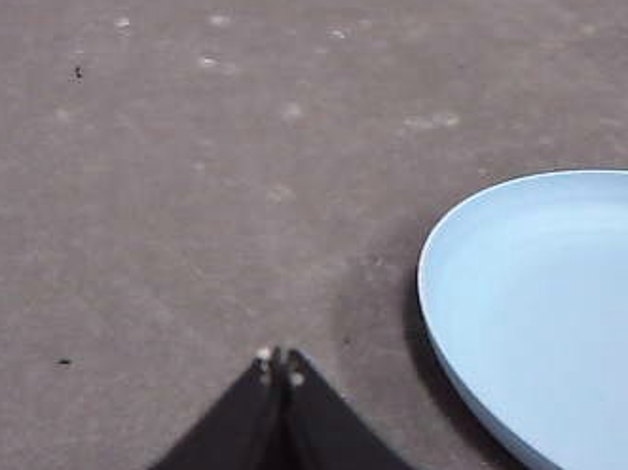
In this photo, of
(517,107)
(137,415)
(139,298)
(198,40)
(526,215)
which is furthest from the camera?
(198,40)

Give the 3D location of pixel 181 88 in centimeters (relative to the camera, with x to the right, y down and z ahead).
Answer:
(-7.7, -8.5, 49.4)

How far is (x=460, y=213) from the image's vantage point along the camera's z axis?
35.5 centimetres

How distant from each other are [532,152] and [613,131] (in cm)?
6.0

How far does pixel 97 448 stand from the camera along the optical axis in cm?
27.0

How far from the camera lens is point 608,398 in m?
0.303

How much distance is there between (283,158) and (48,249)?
13.2 cm

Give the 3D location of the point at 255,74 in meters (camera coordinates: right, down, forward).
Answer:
(-0.036, -0.097, 0.517)

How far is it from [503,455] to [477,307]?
7.0 centimetres

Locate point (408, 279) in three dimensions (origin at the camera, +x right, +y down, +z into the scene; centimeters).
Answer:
(3.9, 1.8, 35.7)

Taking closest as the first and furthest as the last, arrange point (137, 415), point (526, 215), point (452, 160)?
point (137, 415)
point (526, 215)
point (452, 160)

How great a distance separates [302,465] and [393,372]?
0.214 m

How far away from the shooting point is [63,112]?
0.457m

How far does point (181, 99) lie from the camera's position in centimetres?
48.2

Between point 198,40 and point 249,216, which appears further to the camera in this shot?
point 198,40

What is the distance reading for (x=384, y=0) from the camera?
647 mm

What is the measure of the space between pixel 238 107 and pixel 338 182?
0.095 metres

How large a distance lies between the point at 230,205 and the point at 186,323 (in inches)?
3.37

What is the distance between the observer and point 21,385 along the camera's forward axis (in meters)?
0.289

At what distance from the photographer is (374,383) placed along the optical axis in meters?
0.304

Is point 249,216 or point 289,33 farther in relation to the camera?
point 289,33

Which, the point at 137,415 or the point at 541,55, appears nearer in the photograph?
the point at 137,415

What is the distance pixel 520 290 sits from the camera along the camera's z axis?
13.75 inches
